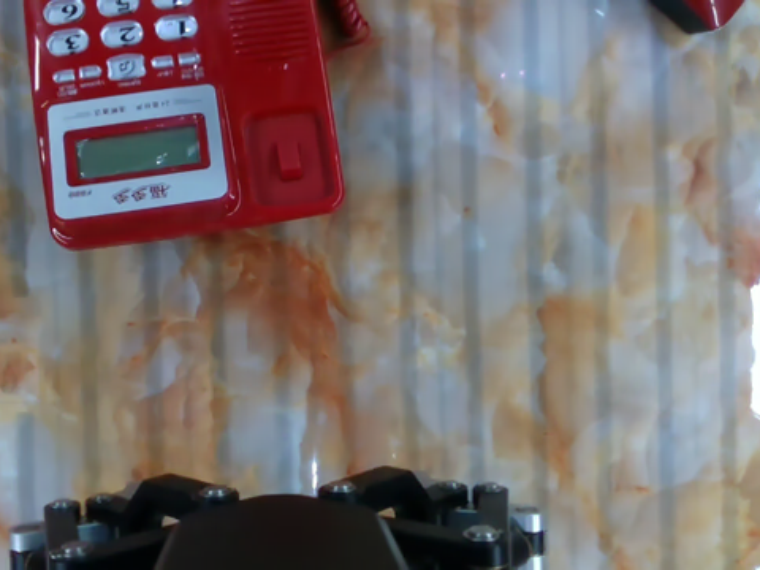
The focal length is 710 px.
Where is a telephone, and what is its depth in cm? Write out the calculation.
Pixel: (184, 111)
Endpoints: (37, 127), (328, 90)
Size in pixels = sqrt((328 - 37)^2 + (127 - 90)^2) = 293 px
True size: about 16.1 cm
Distance = focal length * true size / size in pixels = 710 * 16.1 / 293 = 39.0 cm
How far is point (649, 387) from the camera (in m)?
0.452
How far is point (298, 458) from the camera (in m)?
0.450
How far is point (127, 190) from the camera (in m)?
0.380
